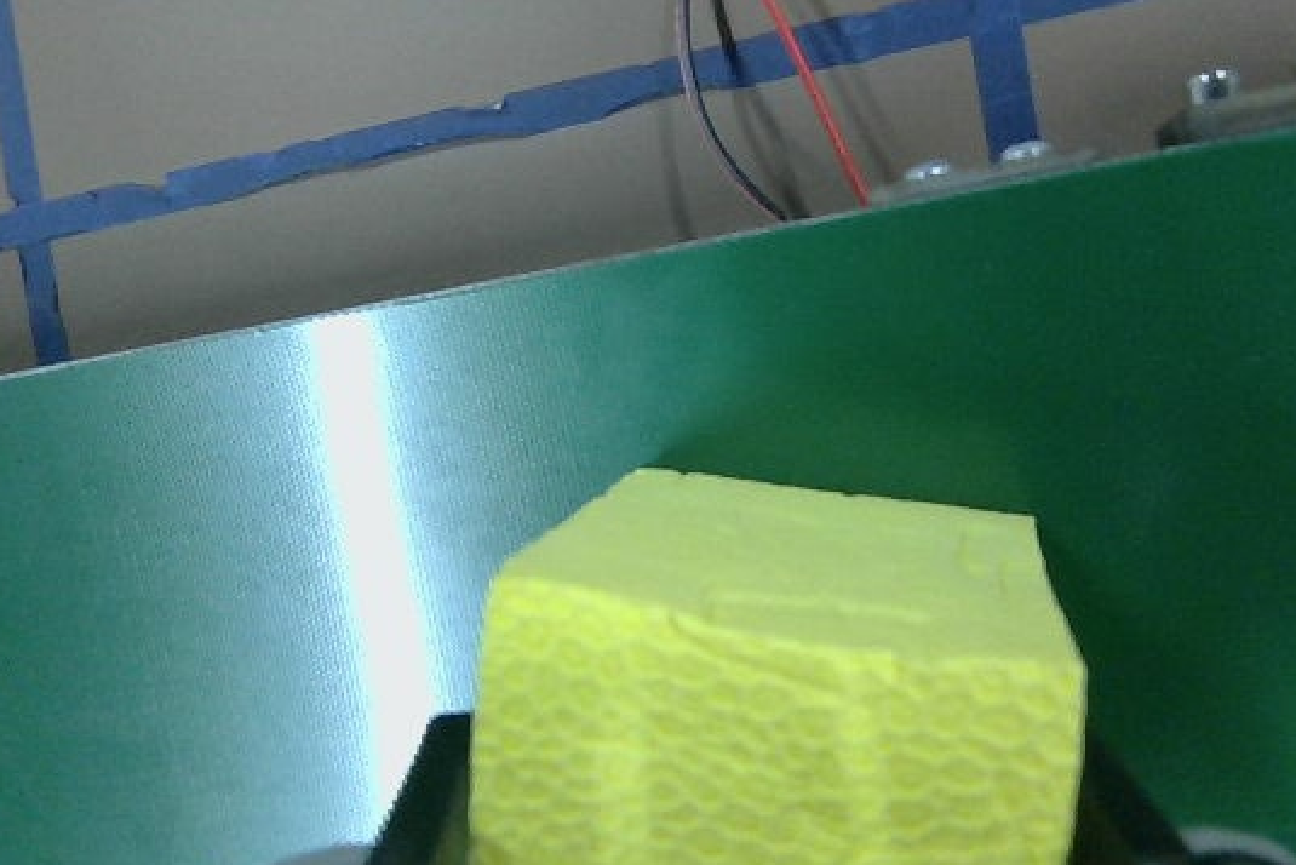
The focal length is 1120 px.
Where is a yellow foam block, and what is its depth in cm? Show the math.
Location: (769, 703)
Edge pixels: (478, 699), (1081, 699)
Size in the image = 1081 - 478 = 603 px
True size: about 6.3 cm
Distance = focal length * true size / size in the image = 1120 * 6.3 / 603 = 11.7 cm
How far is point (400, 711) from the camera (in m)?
0.19
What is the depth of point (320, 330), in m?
0.18
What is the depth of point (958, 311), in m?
0.16
